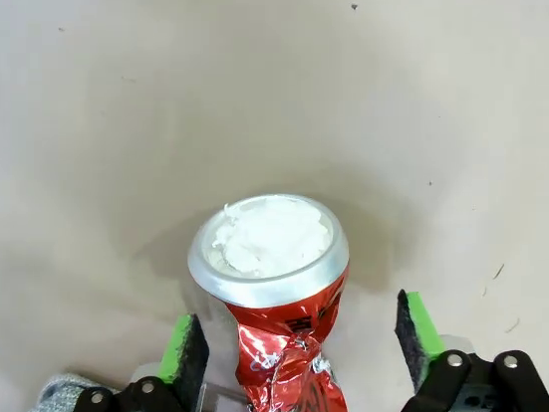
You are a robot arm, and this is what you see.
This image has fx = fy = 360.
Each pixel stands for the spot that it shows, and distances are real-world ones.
Between the spot at pixel 92,225 and the spot at pixel 430,240, the distance is 142 millimeters.
The estimated depth of the spot at pixel 430,240 from the camera is 148 millimeters.
The real-world distance between the spot at pixel 429,241 and the spot at pixel 105,92 is approximately 142 millimeters.
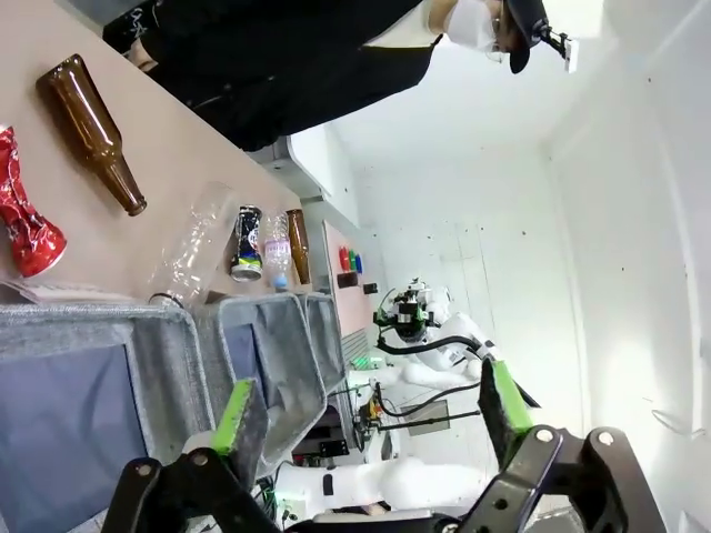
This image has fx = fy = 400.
Between the spot at pixel 618,94 and the spot at pixel 520,351, the distance is 2241 millimeters.
The estimated depth of the spot at pixel 522,219 from the camera is 3299 millimeters.
The real-world distance between the spot at pixel 522,219 and the spot at pixel 374,189 is approximately 1340 millimeters.
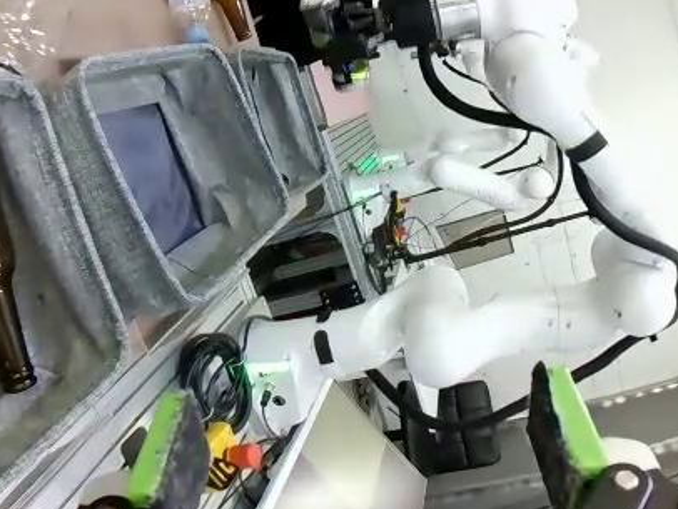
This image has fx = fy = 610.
Between the spot at pixel 164,379 and the spot at pixel 134,244, the distance is 413 millimeters.
The estimated depth of the spot at pixel 620,107 from the camera is 3115 millimeters.
The real-world distance between the spot at pixel 49,35 and the spot at pixel 620,107 is approximately 3271 millimeters.
